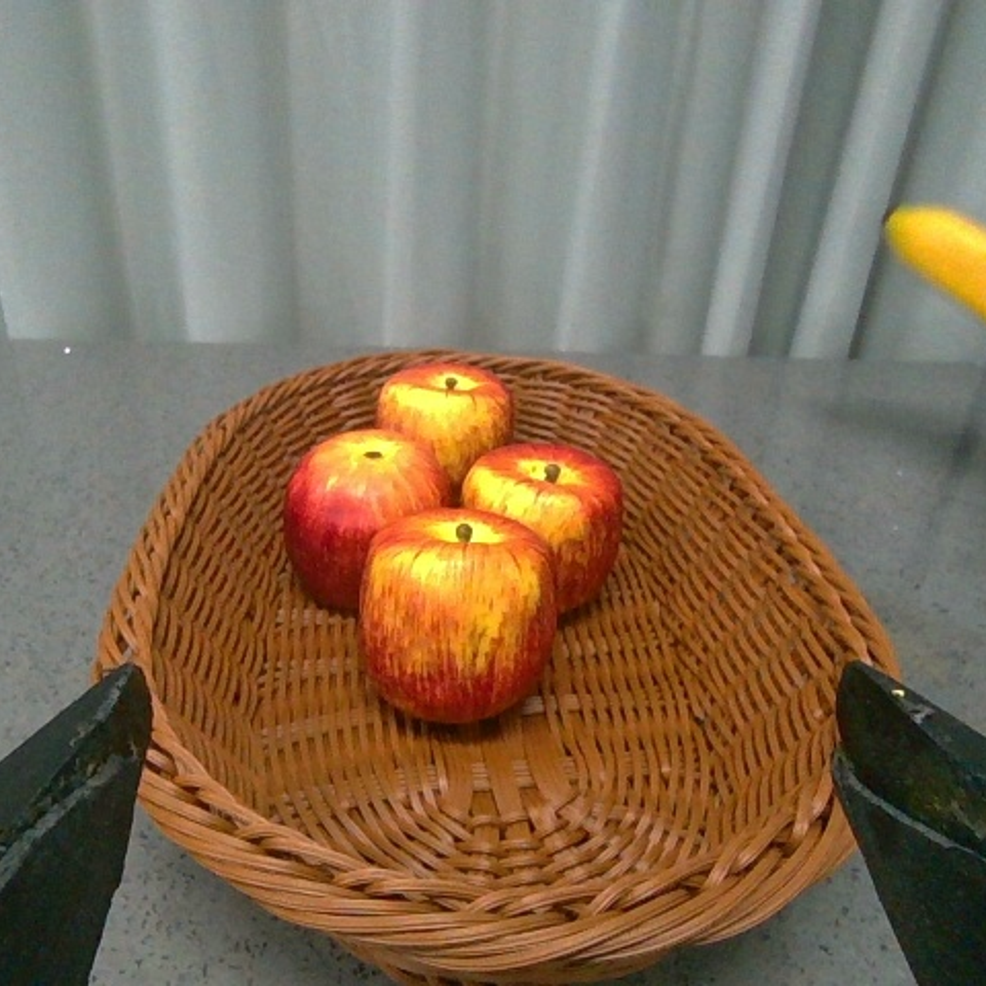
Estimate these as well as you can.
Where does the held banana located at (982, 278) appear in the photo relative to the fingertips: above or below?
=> above
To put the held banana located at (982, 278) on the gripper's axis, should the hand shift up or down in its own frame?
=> down
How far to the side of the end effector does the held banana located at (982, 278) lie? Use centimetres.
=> 26.9 right
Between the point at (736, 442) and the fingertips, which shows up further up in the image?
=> the point at (736, 442)
